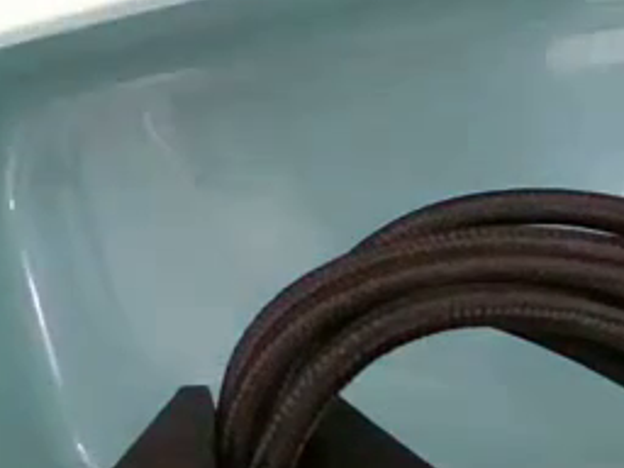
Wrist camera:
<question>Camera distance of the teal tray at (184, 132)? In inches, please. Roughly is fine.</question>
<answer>6</answer>
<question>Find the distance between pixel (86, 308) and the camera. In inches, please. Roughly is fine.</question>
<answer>7</answer>
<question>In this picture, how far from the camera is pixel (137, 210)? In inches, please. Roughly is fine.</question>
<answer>7</answer>
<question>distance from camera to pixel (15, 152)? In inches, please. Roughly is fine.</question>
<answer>6</answer>
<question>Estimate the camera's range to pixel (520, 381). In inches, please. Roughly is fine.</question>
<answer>6</answer>
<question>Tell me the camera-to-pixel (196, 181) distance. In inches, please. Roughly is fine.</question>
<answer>6</answer>
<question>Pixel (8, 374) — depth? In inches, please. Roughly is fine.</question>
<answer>7</answer>
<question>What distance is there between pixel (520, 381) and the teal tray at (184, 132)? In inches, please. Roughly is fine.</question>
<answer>3</answer>
